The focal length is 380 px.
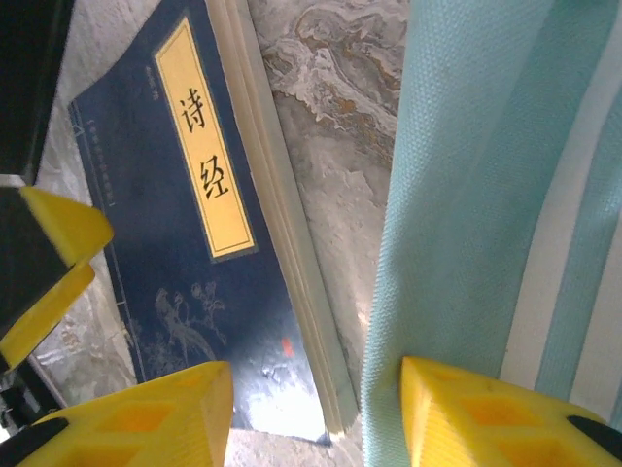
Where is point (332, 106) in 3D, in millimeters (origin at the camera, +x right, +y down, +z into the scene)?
(8, -48, 144)

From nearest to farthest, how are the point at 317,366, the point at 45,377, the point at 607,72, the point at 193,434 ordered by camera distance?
the point at 193,434 → the point at 607,72 → the point at 317,366 → the point at 45,377

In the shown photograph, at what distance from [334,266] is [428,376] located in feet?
0.248

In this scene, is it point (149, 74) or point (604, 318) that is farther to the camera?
point (149, 74)

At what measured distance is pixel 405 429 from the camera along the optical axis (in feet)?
0.292

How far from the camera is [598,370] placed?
0.356 feet

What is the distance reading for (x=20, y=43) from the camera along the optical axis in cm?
21.5

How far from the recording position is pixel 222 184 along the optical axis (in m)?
0.156

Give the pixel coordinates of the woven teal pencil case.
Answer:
(457, 195)

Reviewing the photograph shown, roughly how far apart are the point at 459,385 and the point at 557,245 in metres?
0.061

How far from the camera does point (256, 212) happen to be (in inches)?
5.82

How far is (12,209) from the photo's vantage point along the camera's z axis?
0.435ft

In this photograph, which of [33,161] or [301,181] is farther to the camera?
[33,161]

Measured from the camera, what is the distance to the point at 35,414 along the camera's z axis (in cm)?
28.8

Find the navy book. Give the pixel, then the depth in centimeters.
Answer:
[166,311], 19.3 centimeters

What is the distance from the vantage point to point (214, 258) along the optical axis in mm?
166

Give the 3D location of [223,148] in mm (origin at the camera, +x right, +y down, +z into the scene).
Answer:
(-36, -34, 152)

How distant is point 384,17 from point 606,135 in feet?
0.257

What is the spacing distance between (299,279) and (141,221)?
9.8cm
